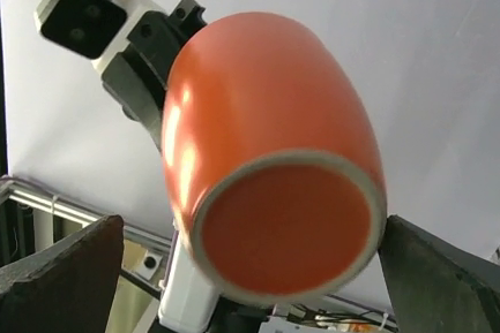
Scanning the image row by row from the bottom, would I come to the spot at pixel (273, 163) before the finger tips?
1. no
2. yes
1. no
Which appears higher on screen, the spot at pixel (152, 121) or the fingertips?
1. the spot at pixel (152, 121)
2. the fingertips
1. the spot at pixel (152, 121)
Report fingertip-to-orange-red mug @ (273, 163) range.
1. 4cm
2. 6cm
1. 4cm
